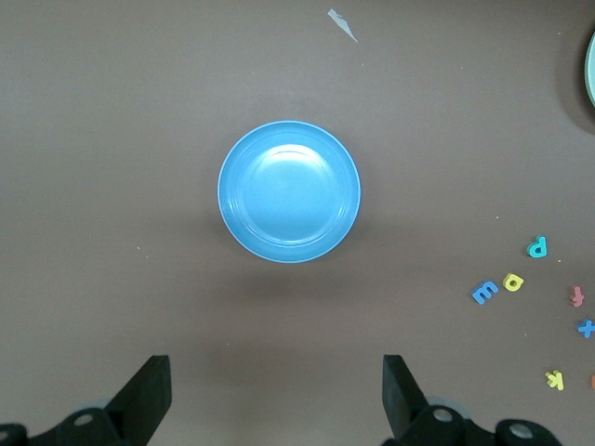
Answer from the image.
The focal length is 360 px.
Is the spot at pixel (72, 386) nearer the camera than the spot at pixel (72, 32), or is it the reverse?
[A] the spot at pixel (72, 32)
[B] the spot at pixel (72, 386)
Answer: [A] the spot at pixel (72, 32)
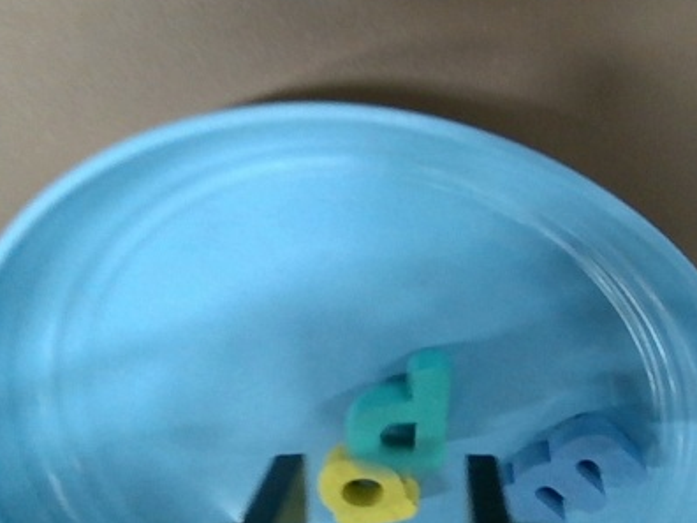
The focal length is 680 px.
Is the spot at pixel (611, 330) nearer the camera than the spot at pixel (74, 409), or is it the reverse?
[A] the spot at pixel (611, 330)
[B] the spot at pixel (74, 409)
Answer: [A] the spot at pixel (611, 330)
